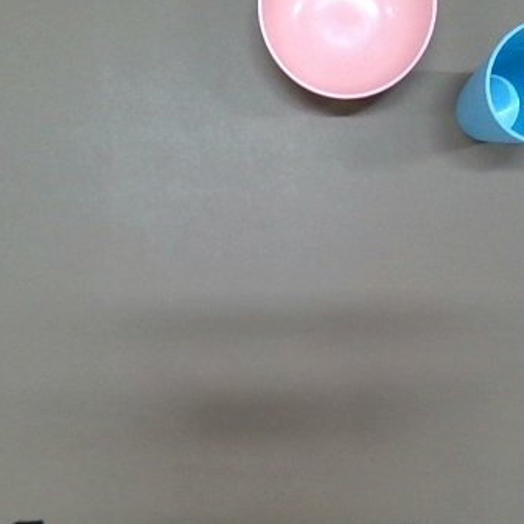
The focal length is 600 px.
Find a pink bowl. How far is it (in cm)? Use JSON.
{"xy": [345, 10], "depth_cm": 49.2}
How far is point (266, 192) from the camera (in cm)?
52.7
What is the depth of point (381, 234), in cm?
53.6
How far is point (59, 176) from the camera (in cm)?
52.1
